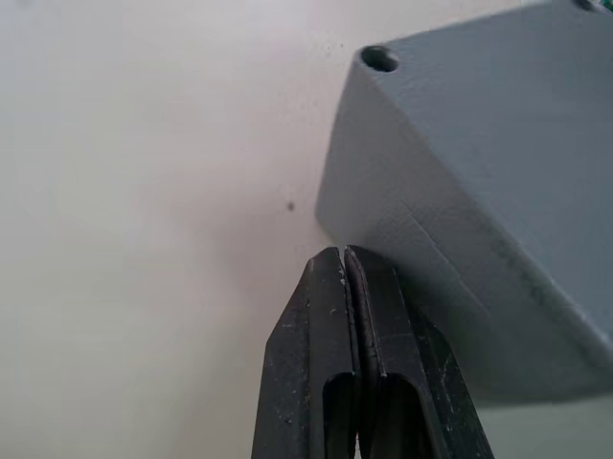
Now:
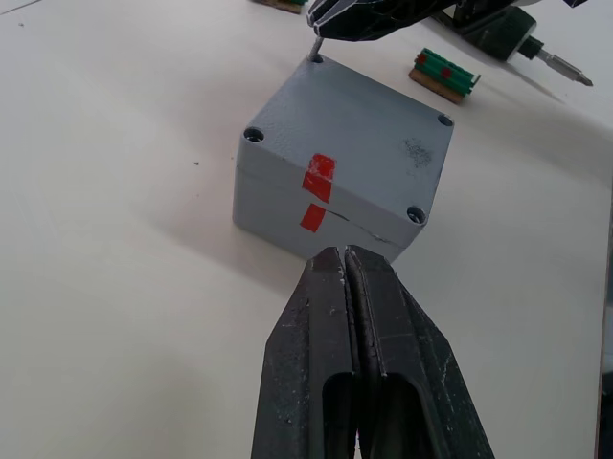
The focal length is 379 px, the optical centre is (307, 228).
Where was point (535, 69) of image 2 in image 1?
out of view
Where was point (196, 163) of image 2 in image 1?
[287, 205]
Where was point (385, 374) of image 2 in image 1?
on the gripper
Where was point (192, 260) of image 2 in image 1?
hidden
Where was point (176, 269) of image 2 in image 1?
hidden
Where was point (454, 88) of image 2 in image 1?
out of view
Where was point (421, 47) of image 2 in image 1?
out of view
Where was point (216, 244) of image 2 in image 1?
hidden
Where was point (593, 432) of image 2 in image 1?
out of view
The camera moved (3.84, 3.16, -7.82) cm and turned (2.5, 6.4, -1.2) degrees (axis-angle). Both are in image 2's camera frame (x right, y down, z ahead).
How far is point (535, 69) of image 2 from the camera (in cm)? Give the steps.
Match in image 1: out of view, so can't triangulate
Depth by eye ≈ 34.8 cm
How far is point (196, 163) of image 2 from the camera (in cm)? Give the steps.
Match in image 1: (287, 205)
Lens distortion: small
Without the rotation = (287, 205) rotated by (-2.5, -6.4, 1.2) degrees = (245, 221)
Parallax in y = 221 − 163 = 58 px
Pixels from centre = 221 − 228 = -7 px
Depth = (focal length × move down − pixels from centre × move ahead) / parallax = (379 × 3.16 − (-7) × (-7.82)) / 58 = (1197.64 − 54.74) / 58 = 1142.9 / 58 = 19.7 cm
